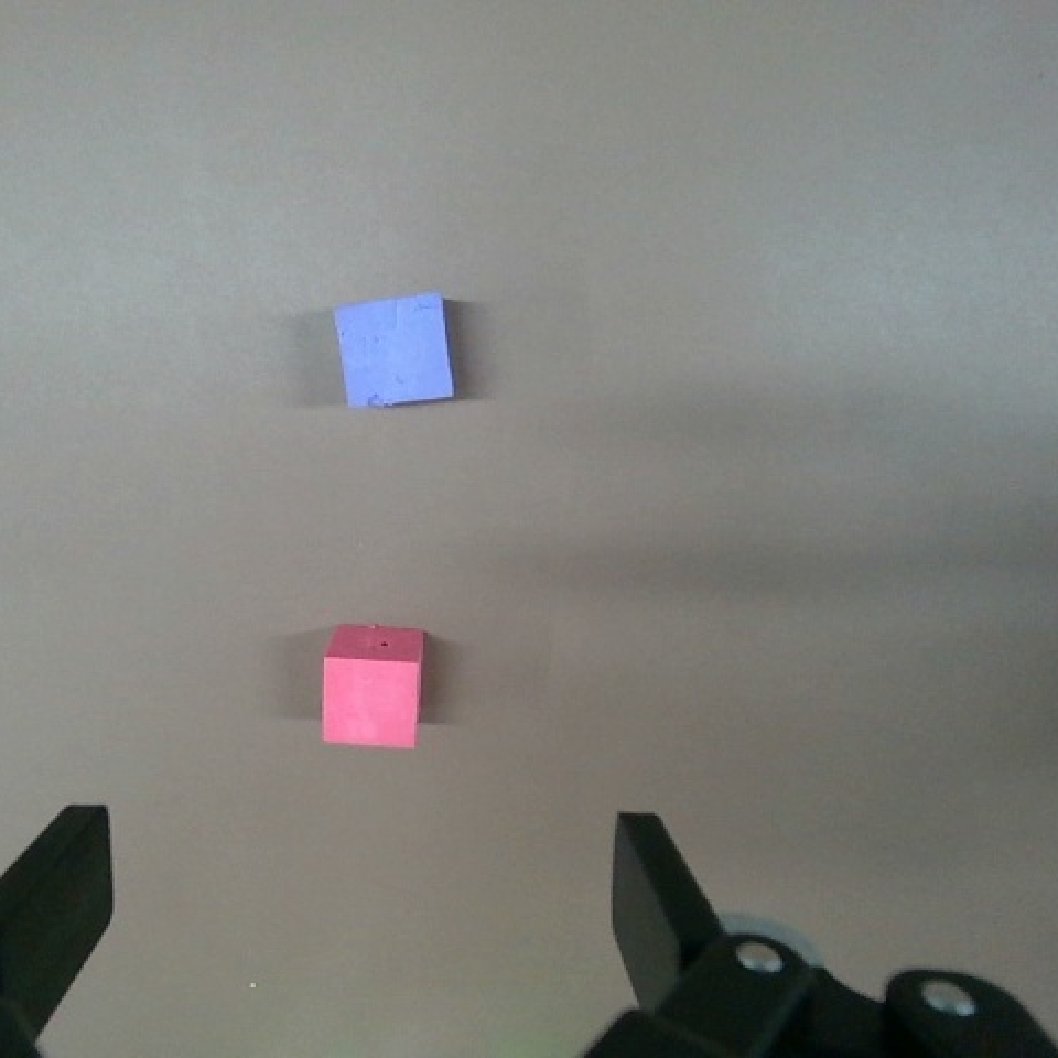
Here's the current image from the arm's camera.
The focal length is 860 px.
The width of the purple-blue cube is 60 mm.
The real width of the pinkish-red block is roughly 60 mm.
